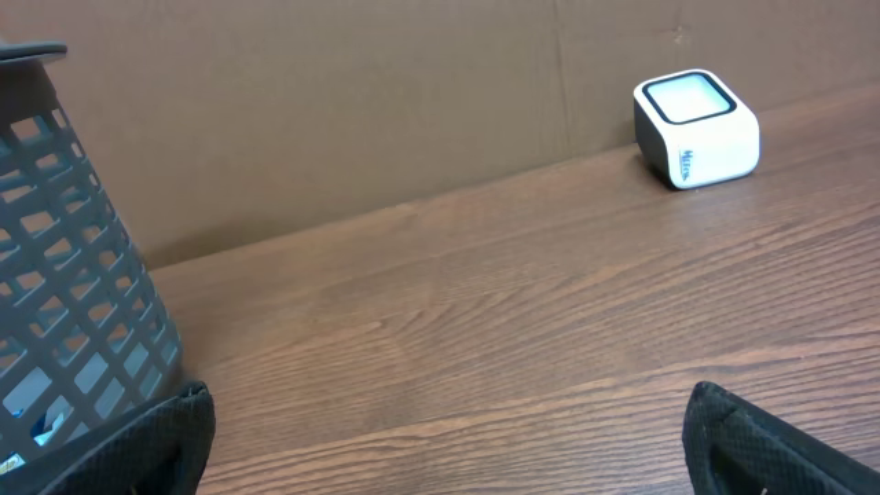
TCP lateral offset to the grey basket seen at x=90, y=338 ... Left 23.8 cm
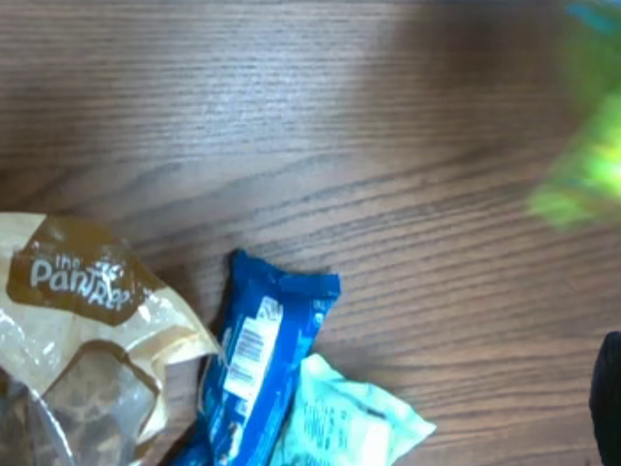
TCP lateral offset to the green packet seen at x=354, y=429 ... Right 3.5 cm
